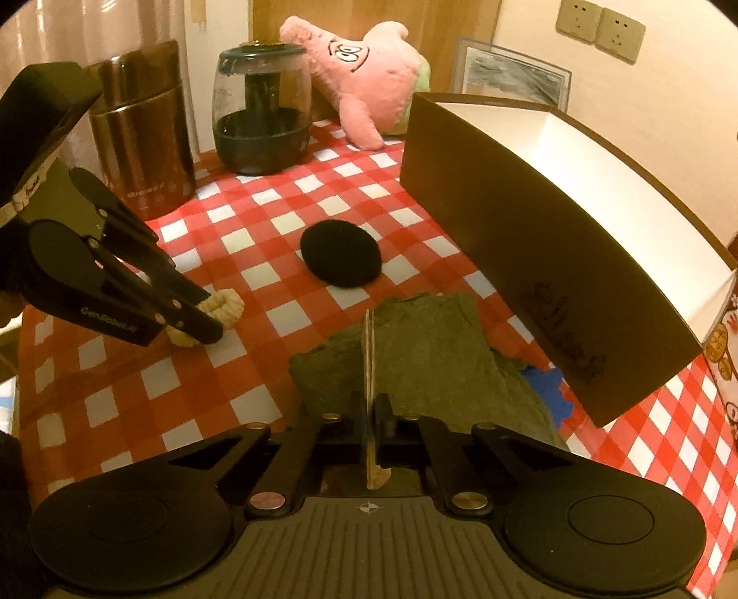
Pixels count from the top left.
Seen from the camera, point x=258, y=151 lies at a depth of 35.1 cm.
The estimated distance from point x=277, y=425 to point x=510, y=224 is 22.7 cm.
Depth comparison of point x=507, y=70 and point x=277, y=425: the farther is point x=507, y=70.
For point x=266, y=205 versus point x=510, y=224, closer to the camera is point x=510, y=224.
Out of point x=369, y=529 and point x=455, y=150, closest to the camera is point x=369, y=529.
